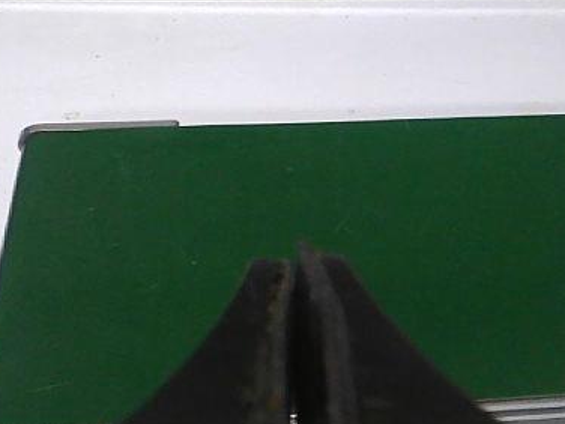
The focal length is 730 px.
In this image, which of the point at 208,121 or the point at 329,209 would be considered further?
the point at 208,121

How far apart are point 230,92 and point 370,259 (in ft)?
0.636

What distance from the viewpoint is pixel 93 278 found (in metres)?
0.327

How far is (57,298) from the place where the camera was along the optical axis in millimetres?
321

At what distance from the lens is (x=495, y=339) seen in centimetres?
31.5

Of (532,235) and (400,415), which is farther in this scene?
(532,235)

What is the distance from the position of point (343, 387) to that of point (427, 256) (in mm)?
262

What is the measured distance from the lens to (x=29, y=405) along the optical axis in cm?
29.5

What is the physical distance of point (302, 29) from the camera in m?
0.522

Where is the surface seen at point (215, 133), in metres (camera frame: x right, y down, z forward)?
(-0.034, -0.040, 0.375)

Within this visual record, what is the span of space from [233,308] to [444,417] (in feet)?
0.116

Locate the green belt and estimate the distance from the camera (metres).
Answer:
(410, 245), 0.340 metres

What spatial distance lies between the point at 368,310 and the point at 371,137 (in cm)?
28.3

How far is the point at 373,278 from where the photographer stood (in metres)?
0.330

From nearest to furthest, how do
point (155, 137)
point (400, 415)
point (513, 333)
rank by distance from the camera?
point (400, 415)
point (513, 333)
point (155, 137)

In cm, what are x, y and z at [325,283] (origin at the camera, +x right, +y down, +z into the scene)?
(0.6, 1.0, 10.8)

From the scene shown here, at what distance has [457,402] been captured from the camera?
7.7 centimetres

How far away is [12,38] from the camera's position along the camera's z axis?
505 millimetres
